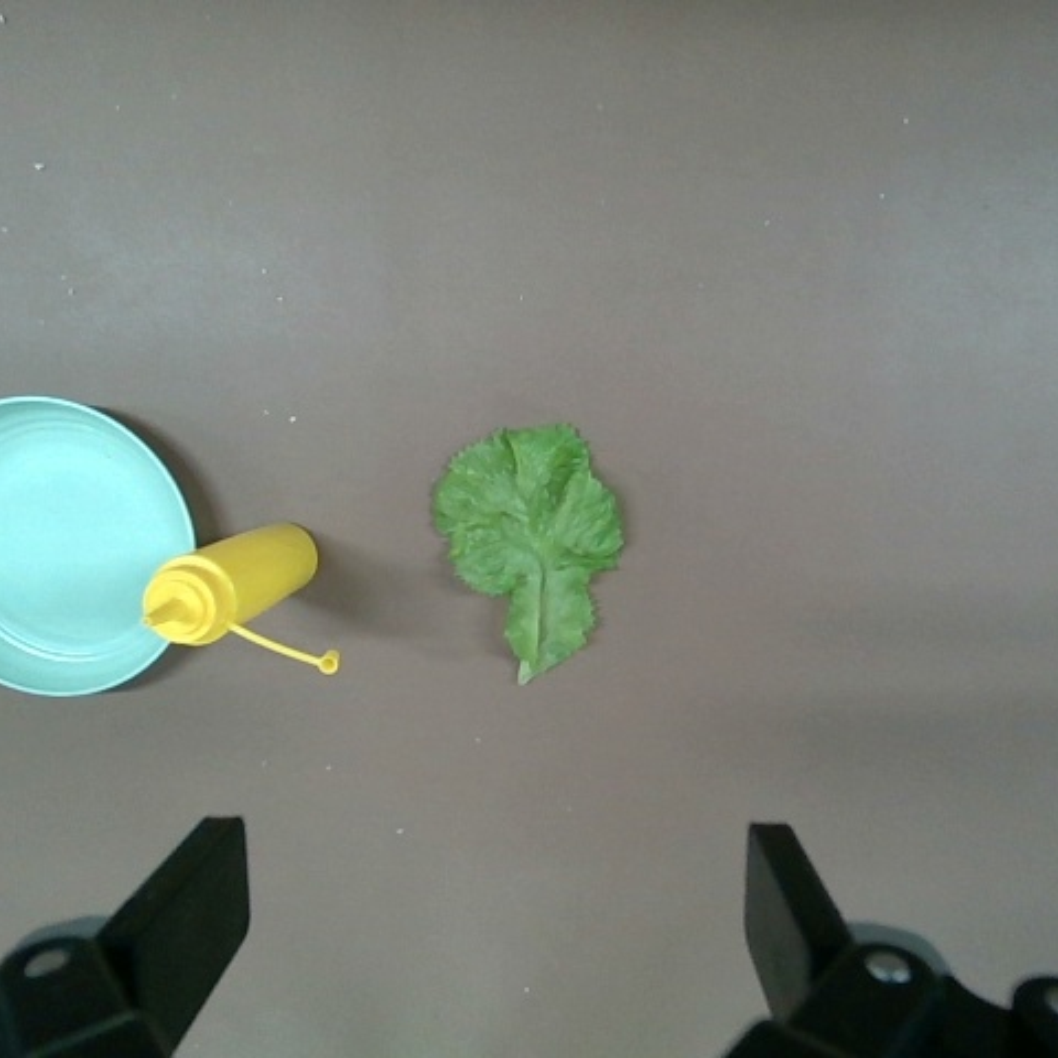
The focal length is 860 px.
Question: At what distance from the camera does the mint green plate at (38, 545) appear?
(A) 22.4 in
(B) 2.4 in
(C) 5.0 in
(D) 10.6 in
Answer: A

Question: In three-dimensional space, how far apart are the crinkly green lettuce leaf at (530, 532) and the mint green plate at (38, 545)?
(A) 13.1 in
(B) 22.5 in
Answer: A

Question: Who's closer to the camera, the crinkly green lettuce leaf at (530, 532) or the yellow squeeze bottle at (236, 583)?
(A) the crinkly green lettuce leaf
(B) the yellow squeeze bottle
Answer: B

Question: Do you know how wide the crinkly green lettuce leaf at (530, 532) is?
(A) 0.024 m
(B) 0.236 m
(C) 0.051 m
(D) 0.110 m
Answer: D

